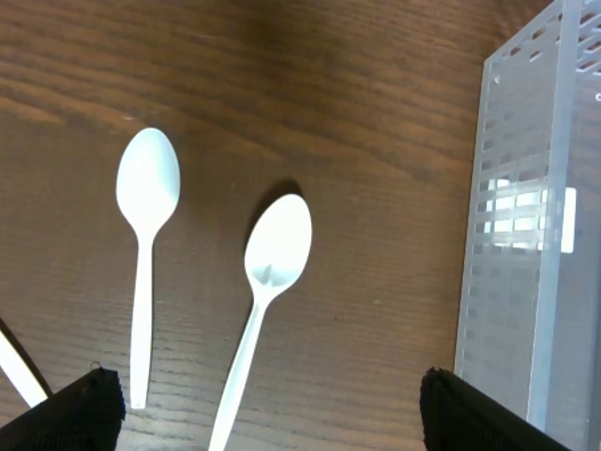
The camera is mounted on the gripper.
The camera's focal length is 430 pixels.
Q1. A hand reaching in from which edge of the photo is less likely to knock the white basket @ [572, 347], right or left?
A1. Left

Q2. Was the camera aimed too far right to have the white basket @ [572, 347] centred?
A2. No

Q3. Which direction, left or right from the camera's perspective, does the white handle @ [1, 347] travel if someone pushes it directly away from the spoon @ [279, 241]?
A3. Left

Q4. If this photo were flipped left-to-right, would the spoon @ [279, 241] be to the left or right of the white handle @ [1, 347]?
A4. Left

